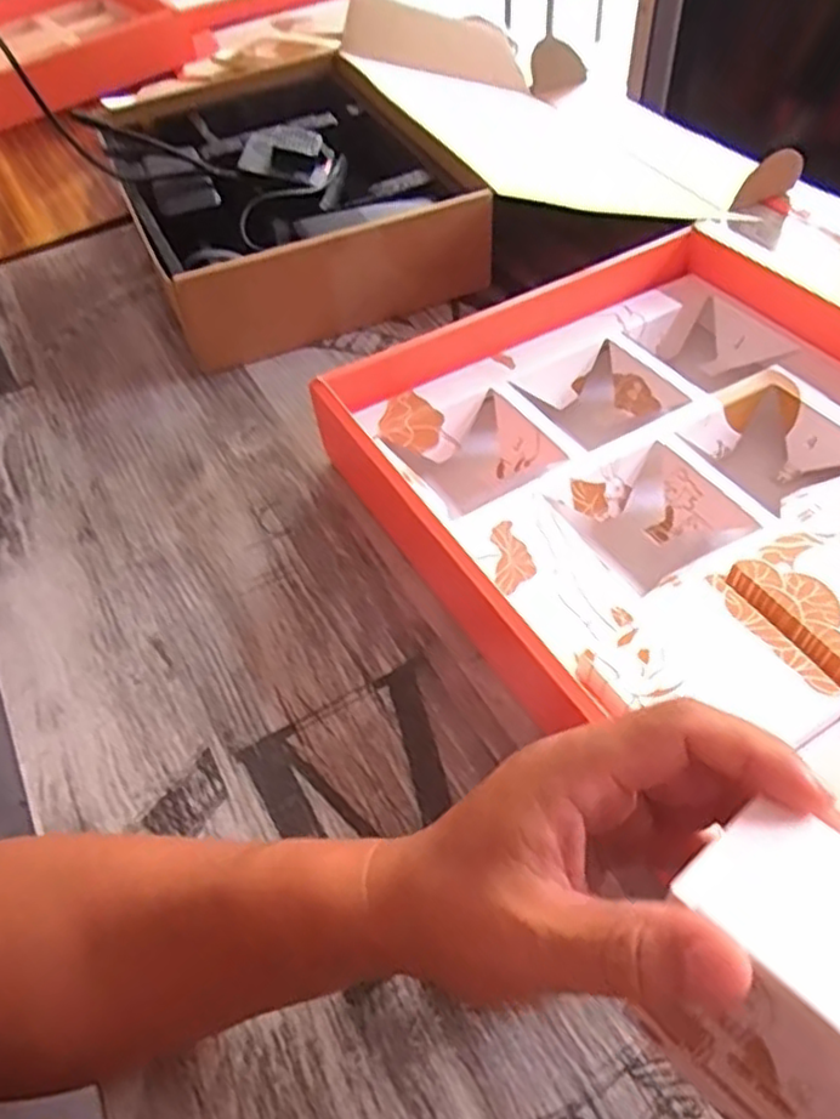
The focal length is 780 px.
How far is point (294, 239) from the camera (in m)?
0.683
